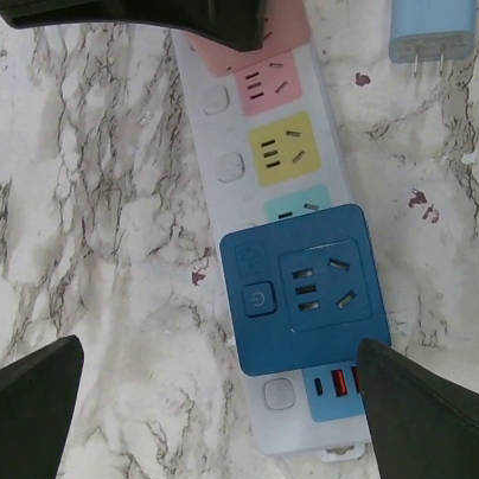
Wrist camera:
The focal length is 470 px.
[request] Which side edge of the image does the white power strip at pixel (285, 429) manage to be nearer to than the plug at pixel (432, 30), left or right?
[A] right
[B] left
[reply] B
[request] In pixel coordinates, is x of the white power strip minus x of the plug negative or positive?
[A] positive
[B] negative
[reply] B
